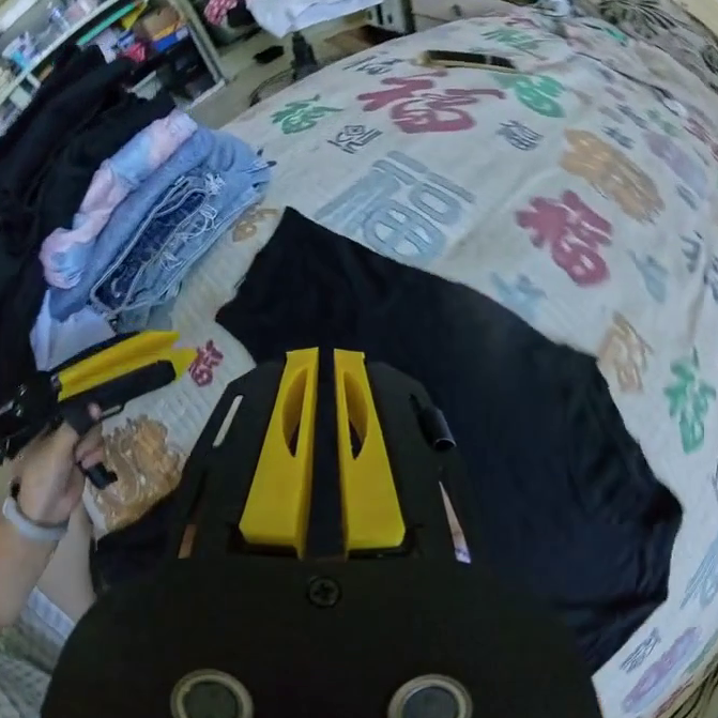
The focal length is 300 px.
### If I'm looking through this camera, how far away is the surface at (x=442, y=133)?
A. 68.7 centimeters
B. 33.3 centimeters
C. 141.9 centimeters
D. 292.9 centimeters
B. 33.3 centimeters

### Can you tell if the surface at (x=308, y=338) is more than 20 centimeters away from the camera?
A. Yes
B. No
A. Yes

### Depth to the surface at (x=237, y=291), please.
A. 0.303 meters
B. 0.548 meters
A. 0.303 meters

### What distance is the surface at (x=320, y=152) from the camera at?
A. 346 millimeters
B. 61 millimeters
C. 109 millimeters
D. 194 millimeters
A. 346 millimeters

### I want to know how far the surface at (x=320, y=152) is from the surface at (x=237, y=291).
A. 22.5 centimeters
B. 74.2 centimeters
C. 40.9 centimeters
A. 22.5 centimeters

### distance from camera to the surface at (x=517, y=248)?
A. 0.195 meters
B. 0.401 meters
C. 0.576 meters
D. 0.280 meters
D. 0.280 meters

